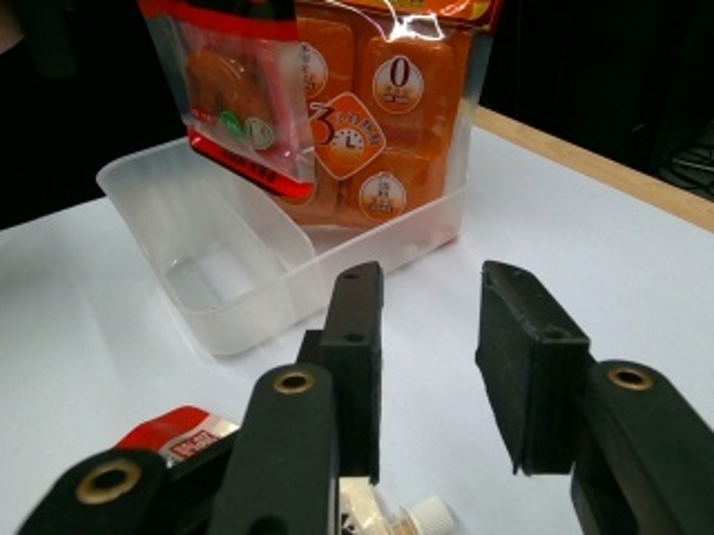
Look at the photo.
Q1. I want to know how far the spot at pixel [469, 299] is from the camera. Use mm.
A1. In this image, the depth of the spot at pixel [469, 299] is roughly 332 mm.

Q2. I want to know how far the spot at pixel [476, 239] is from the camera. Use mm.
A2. In this image, the depth of the spot at pixel [476, 239] is roughly 384 mm.

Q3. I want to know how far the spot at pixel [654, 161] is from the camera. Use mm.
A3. In this image, the depth of the spot at pixel [654, 161] is roughly 1517 mm.

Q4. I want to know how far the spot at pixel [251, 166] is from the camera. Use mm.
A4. In this image, the depth of the spot at pixel [251, 166] is roughly 276 mm.

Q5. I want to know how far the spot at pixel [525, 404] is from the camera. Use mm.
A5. In this image, the depth of the spot at pixel [525, 404] is roughly 75 mm.

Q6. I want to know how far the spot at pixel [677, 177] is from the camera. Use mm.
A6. In this image, the depth of the spot at pixel [677, 177] is roughly 1615 mm.

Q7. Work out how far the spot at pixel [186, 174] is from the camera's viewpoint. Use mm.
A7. The spot at pixel [186, 174] is at a depth of 369 mm.

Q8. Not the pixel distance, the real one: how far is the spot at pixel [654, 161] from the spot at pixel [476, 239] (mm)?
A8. The segment joining the spot at pixel [654, 161] and the spot at pixel [476, 239] has a length of 1472 mm.

